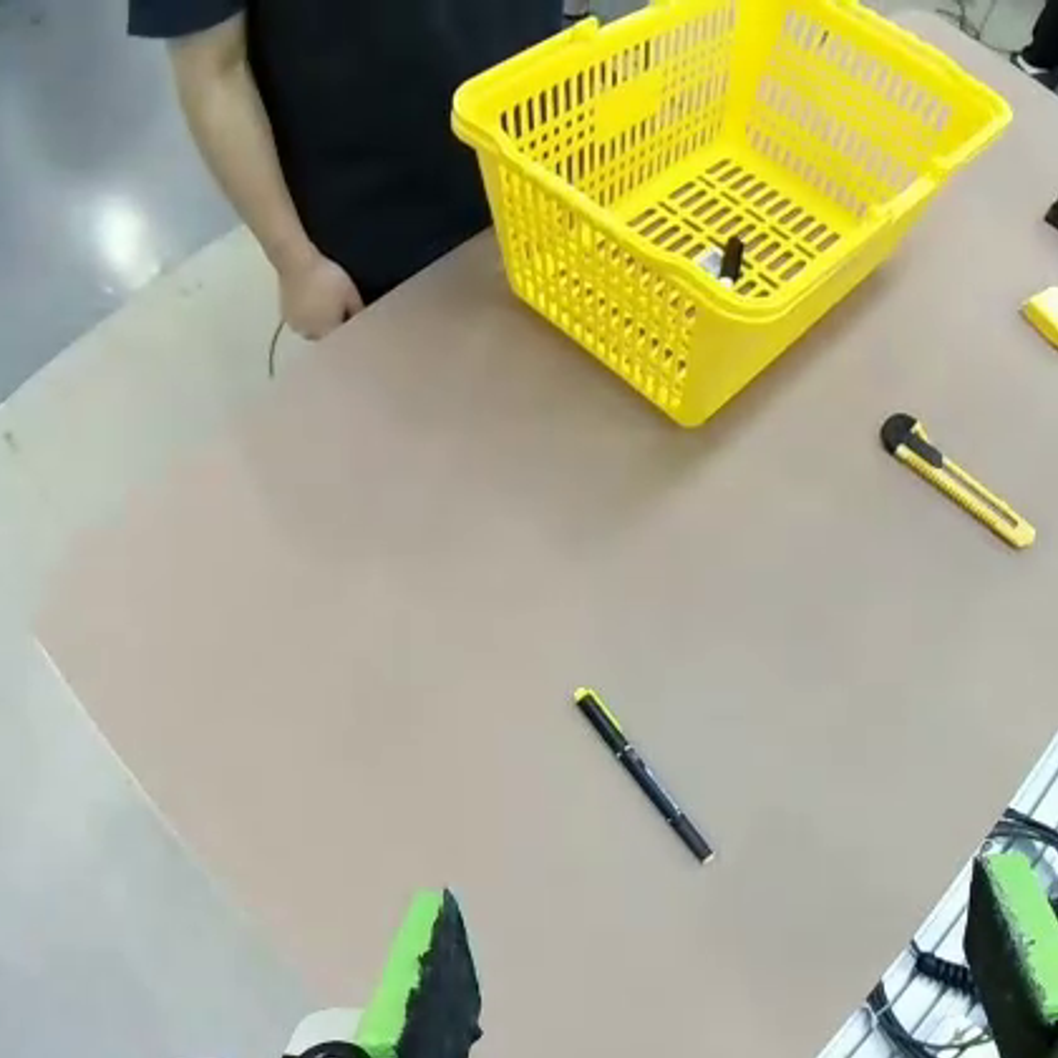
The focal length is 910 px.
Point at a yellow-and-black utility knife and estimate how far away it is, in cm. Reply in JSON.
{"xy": [903, 434], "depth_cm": 67.2}
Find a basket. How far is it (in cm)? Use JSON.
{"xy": [656, 144], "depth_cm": 69.3}
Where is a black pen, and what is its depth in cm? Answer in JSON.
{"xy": [590, 704], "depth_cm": 56.3}
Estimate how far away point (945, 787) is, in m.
0.587
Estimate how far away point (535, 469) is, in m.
0.625
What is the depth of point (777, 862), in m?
0.553
